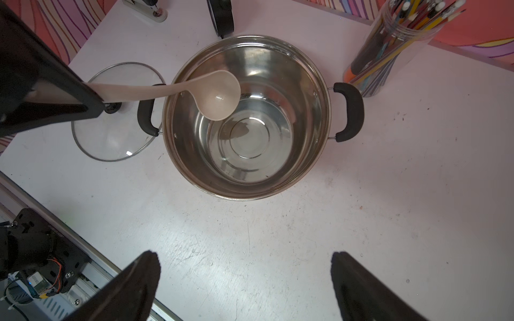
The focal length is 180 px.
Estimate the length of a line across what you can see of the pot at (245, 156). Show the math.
Real size ≈ 25.9 cm
Edge pixels: (179, 171), (313, 64)
Size in the image = √((313 - 179)² + (171 - 64)²) = 171 px
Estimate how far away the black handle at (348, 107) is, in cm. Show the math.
Real size ≈ 7.6 cm
Edge pixels: (348, 83), (350, 138)
Size in the image = √((350 - 348)² + (138 - 83)²) = 55 px
Distance = focal length × real size / size in the image = 180 × 7.6 / 55 = 24.9 cm
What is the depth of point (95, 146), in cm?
42.8
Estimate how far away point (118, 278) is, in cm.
7.0
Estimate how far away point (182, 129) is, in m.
0.330
